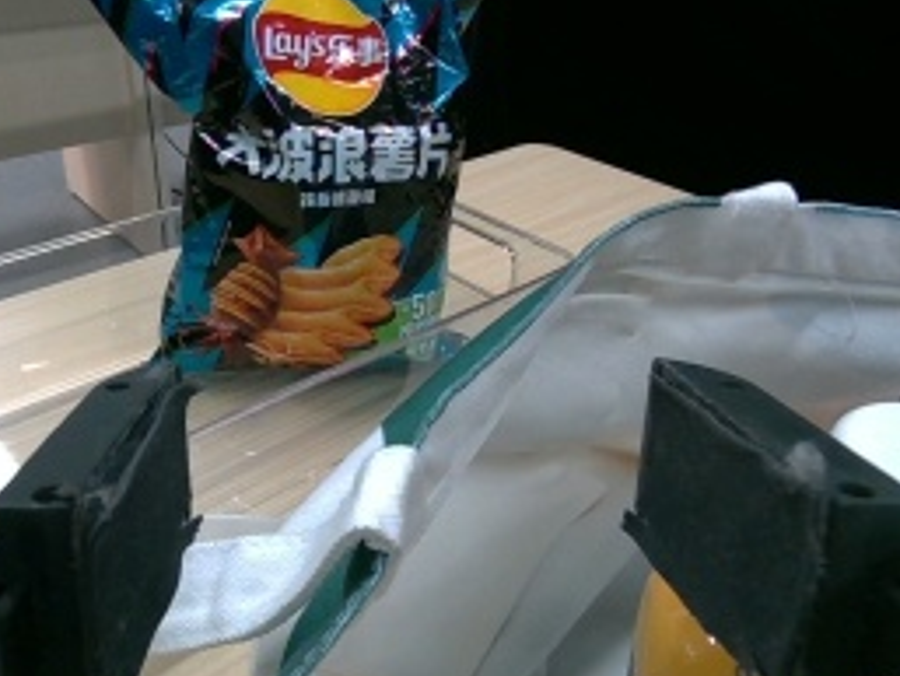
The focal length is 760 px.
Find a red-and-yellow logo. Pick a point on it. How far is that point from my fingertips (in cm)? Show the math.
Where the fingertips would meet: pixel (426, 400), depth ≈ 11.2 cm
Red-and-yellow logo: pixel (316, 40), depth ≈ 30.5 cm
Forward = object depth - fingertip depth = 30.5 - 11.2 = 19.3 cm
Right of the fingertips ≈ -2.6 cm
Down from the fingertips ≈ -13.3 cm
Total distance = sqrt(forward^2 + right^2 + down^2) = sqrt(19.3^2 + (-2.6)^2 + (-13.3)^2) = 23.6 cm
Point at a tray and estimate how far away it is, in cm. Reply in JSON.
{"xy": [33, 320], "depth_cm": 42.4}
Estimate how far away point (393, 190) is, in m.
0.321
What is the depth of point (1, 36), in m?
1.367
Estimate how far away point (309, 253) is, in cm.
32.0
